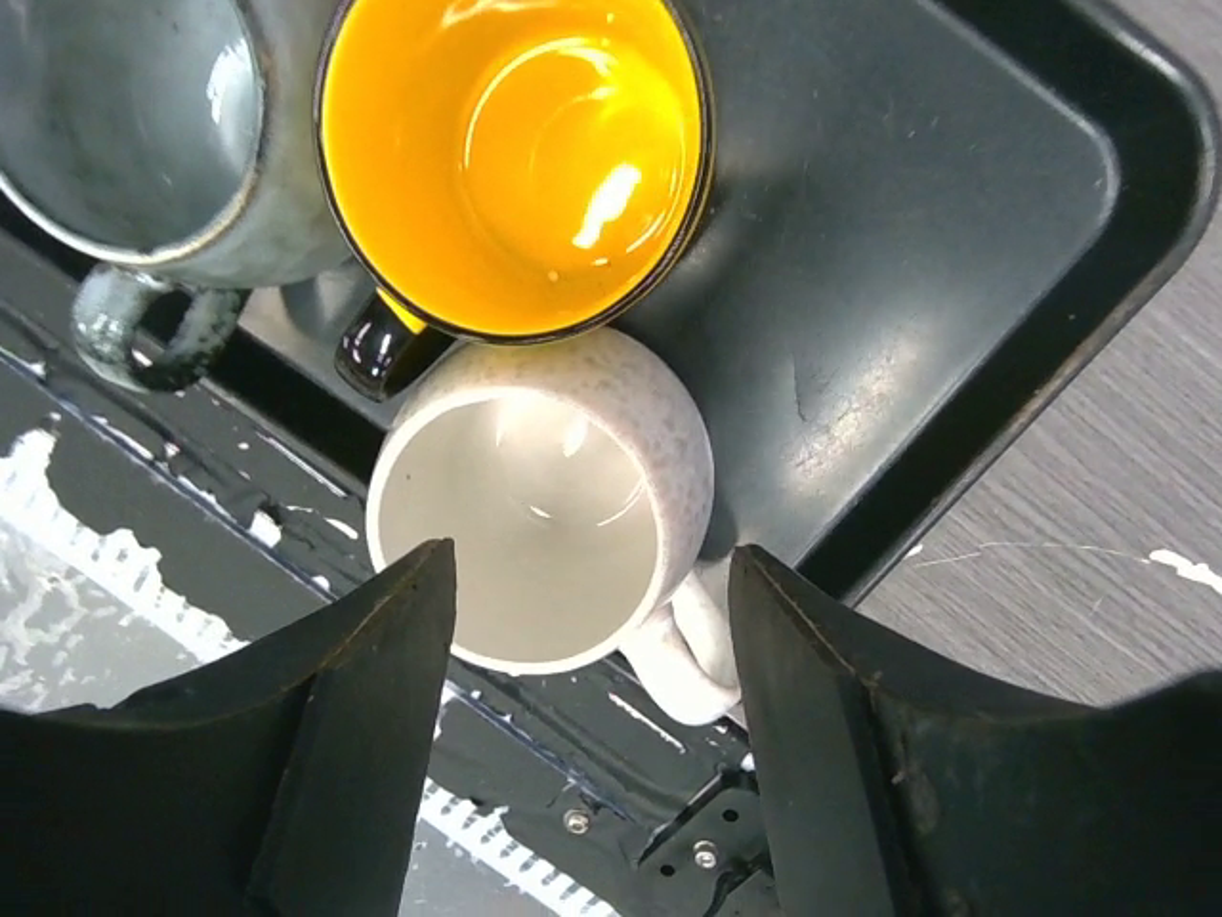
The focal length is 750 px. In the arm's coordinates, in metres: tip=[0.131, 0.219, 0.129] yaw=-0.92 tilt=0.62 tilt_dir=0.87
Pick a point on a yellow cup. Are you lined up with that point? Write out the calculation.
Yellow cup: pixel (516, 148)
Going straight down, the gripper lands at: (647, 429)
Offset right in the picture ≈ -0.040 m
Offset up in the picture ≈ 0.089 m
Picture right, in the arm's axes = (cos(yaw), sin(yaw)) = (cos(-0.92), sin(-0.92)) = (0.606, -0.796)
Picture up, in the arm's axes = (-sin(yaw), cos(yaw)) = (0.796, 0.606)
Move = offset right × picture right + offset up × picture up = -0.040 × (0.606, -0.796) + 0.089 × (0.796, 0.606) = (0.047, 0.086) m
Target = tip + move = (0.131, 0.219) + (0.047, 0.086) = (0.178, 0.305) m
Distance to move = √(0.047² + 0.086²) = 0.098 m
Lined up (within 0.02 m)? 0.098 ≥ 0.02, so no
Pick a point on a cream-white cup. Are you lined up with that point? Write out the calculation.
Cream-white cup: pixel (558, 457)
Going straight down, the gripper lands at: (647, 429)
Offset right in the picture ≈ -0.029 m
Offset up in the picture ≈ -0.009 m
Picture right, in the arm's axes = (cos(yaw), sin(yaw)) = (cos(-0.92), sin(-0.92)) = (0.606, -0.796)
Picture up, in the arm's axes = (-sin(yaw), cos(yaw)) = (0.796, 0.606)
Move = offset right × picture right + offset up × picture up = -0.029 × (0.606, -0.796) + (-0.009) × (0.796, 0.606) = (-0.025, 0.018) m
Target = tip + move = (0.131, 0.219) + (-0.025, 0.018) = (0.106, 0.237) m
Distance to move = √((-0.025)² + 0.018²) = 0.031 m
Lined up (within 0.02 m)? 0.031 ≥ 0.02, so no
